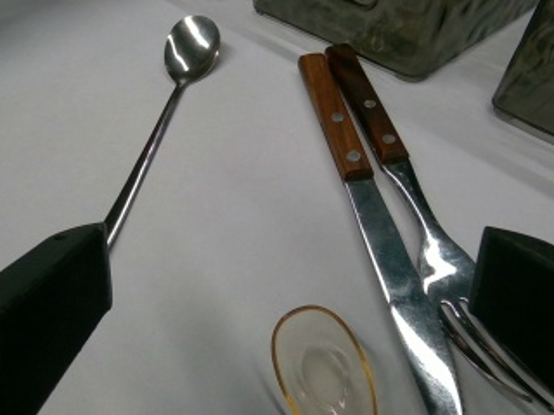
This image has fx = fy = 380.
1. Looking at this photo, would you say the spot at pixel x=201, y=106 is nearer to the camera than the spot at pixel x=541, y=30?
Nope
2. The spot at pixel x=445, y=25 is how far from the camera?
196 millimetres
3. what is distance of the fork near x=438, y=260 to the camera
141 millimetres
4. How much distance lies between the spot at pixel x=111, y=383 and the fork near x=438, y=260, point to point?
122 millimetres
5. Camera-wise, the spot at pixel x=205, y=56 or the spot at pixel x=182, y=153, which is closer?
The spot at pixel x=182, y=153
6. How far away from the viewer does the spot at pixel x=130, y=102 sit?
220 millimetres
